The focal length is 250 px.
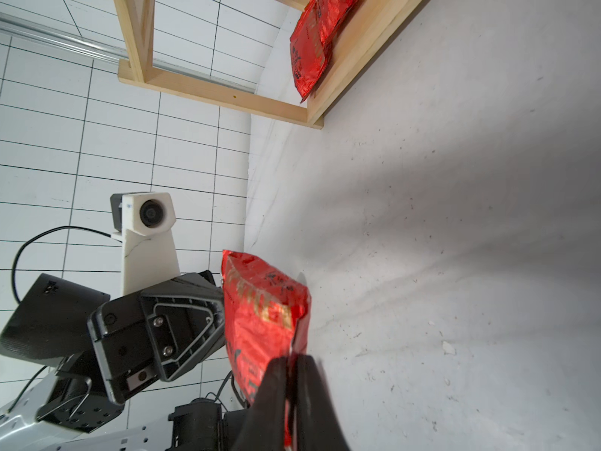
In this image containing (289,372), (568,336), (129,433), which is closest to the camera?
(289,372)

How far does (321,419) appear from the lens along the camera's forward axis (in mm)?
64

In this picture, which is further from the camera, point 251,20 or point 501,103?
point 251,20

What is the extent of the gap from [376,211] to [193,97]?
22.8 centimetres

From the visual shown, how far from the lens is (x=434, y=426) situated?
16.1 centimetres

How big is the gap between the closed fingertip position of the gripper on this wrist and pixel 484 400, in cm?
11.3

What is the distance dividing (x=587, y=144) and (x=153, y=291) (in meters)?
0.241

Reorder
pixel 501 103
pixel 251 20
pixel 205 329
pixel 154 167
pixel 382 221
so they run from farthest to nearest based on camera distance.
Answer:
pixel 154 167, pixel 251 20, pixel 382 221, pixel 205 329, pixel 501 103

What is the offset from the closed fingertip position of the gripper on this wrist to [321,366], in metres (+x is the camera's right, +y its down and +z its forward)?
(0.026, 0.101, 0.196)

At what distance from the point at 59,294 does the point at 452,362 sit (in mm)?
292

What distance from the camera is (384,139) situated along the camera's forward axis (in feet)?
0.727

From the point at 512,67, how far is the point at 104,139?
32.65 inches

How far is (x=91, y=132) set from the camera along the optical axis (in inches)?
25.27

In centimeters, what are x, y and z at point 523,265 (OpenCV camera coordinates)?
(10.7, 1.8, 12.5)

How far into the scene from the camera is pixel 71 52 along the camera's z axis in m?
0.640

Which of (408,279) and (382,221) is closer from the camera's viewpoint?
(408,279)

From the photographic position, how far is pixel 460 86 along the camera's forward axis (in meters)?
0.160

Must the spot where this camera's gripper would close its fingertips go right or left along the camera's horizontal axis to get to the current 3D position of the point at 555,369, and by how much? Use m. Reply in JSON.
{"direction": "right", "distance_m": 0.113}

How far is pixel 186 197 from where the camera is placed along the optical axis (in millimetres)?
718

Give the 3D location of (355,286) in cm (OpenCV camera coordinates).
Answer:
(5.2, 5.5, 24.5)

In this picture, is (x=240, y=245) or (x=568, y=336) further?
(x=240, y=245)

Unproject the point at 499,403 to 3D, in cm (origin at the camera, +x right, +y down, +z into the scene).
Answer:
(10.0, 8.3, 13.0)

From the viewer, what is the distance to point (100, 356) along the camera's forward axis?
159mm

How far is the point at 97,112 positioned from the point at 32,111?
13.4cm

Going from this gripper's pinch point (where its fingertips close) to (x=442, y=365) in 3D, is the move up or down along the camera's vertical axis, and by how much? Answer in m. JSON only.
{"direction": "down", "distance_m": 0.030}

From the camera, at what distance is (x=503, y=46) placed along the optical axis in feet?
0.456

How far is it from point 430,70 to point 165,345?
0.846ft
